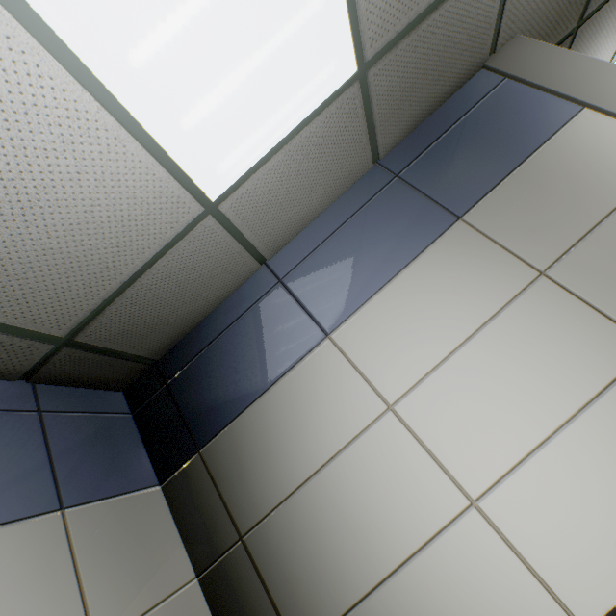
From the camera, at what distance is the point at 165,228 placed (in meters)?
1.45

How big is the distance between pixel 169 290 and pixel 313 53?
52.5 inches

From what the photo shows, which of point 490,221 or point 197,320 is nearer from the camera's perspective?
point 490,221

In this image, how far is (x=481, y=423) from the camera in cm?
139

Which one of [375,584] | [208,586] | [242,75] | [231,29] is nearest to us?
[231,29]

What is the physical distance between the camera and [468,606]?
1210mm

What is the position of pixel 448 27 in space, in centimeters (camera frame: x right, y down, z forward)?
(75, -149, 164)

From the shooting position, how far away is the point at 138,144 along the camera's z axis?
3.78 ft

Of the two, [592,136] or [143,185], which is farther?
[592,136]

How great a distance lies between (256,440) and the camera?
5.56 ft

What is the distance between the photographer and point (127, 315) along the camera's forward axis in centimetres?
167

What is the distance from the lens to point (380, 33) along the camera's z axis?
1.43 m

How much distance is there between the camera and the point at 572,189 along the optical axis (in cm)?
161

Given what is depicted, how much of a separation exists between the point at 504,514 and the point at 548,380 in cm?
59

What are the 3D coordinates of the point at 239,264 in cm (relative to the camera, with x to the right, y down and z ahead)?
(-43, -27, 192)

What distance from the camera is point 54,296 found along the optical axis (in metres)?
1.36

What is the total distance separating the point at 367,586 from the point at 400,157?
2.32 meters

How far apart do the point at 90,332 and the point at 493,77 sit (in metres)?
2.86

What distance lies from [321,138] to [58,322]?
1599mm

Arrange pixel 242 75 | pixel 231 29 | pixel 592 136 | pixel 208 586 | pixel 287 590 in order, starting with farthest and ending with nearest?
pixel 592 136 > pixel 208 586 > pixel 287 590 > pixel 242 75 > pixel 231 29

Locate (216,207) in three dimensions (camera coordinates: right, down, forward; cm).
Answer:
(-46, -51, 156)

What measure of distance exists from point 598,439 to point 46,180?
230 centimetres

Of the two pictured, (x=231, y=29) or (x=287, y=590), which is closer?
(x=231, y=29)
